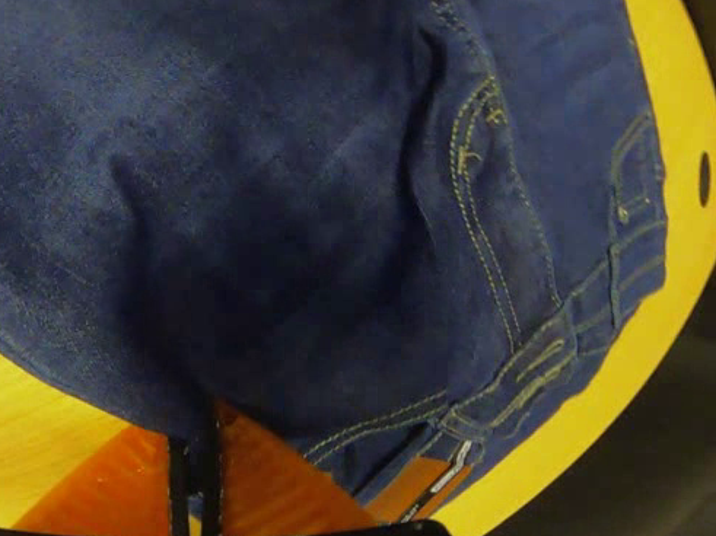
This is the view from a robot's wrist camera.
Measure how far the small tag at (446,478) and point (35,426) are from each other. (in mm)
174 millimetres
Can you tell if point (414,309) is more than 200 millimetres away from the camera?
no
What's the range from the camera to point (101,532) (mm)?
66 millimetres
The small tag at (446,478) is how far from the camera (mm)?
197 millimetres
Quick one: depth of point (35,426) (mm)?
110 millimetres
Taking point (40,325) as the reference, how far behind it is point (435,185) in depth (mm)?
42 millimetres
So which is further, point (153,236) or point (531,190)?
point (531,190)
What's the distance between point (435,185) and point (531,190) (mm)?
45 millimetres
